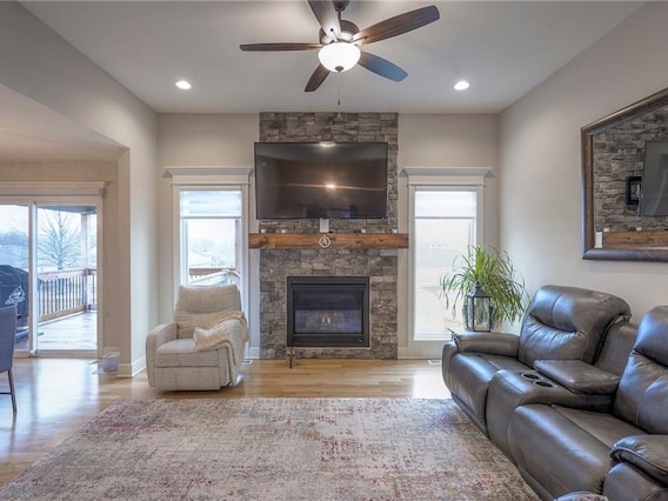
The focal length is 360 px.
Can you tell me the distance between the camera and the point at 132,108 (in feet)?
13.0

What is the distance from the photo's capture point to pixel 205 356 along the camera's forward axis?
11.3ft

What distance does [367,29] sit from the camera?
228 cm

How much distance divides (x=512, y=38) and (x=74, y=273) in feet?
18.3

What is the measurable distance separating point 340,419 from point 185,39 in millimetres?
3271

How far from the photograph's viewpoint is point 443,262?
15.1 feet

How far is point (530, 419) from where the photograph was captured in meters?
1.91

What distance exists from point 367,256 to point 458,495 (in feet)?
9.40

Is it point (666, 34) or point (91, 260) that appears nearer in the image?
point (666, 34)

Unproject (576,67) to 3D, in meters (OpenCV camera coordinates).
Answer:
(2.11, -1.59, 3.14)

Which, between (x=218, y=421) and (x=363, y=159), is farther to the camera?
(x=363, y=159)

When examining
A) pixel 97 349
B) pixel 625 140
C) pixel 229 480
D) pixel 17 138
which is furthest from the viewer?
pixel 97 349

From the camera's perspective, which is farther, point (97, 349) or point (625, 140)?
point (97, 349)

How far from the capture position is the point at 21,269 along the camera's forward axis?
468 cm

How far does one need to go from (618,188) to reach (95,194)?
17.9 ft

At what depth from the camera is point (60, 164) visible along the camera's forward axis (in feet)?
15.1

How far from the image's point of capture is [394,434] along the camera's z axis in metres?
2.69

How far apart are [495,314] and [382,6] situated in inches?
118

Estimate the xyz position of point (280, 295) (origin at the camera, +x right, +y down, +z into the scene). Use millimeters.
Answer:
(-668, 568, 4576)

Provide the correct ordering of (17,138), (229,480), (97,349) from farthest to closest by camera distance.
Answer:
(97,349), (17,138), (229,480)

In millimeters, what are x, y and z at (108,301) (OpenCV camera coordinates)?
(-2813, 640, 4593)

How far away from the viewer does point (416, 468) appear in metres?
2.27

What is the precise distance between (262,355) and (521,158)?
3.83 metres
